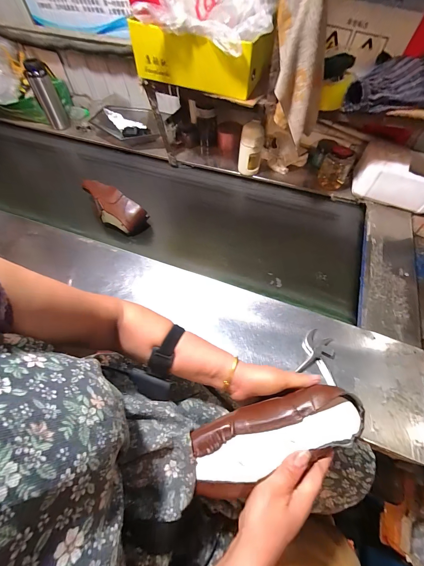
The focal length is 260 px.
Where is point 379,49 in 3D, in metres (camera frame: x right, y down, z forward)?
(0.475, -0.662, 0.726)

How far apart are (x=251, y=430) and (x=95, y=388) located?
0.205 metres

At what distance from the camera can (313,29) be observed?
494mm

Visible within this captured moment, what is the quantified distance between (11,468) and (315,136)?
111.6 cm

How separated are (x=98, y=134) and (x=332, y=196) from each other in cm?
95.5

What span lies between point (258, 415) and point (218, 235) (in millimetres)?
561

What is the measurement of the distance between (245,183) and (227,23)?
42.2 cm

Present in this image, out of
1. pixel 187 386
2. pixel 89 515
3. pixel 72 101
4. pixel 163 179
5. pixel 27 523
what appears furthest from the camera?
pixel 72 101

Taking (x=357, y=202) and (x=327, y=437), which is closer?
(x=327, y=437)

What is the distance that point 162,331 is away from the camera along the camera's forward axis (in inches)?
15.51

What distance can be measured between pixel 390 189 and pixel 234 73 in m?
0.575

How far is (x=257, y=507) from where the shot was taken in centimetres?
29.7

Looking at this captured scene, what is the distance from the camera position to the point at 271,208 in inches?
33.67

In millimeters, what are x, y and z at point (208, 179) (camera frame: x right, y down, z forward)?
(-14, -379, 943)

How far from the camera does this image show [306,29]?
0.499 meters

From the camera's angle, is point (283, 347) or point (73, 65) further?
point (73, 65)

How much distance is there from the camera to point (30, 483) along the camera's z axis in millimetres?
164

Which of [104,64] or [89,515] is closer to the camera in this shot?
[89,515]

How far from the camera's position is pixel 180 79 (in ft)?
2.318

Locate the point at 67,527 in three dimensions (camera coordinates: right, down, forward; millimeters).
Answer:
(-104, 176, 184)

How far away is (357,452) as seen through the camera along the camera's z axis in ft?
1.387

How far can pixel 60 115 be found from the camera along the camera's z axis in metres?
1.077

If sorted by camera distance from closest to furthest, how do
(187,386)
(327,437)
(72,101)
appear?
(327,437)
(187,386)
(72,101)
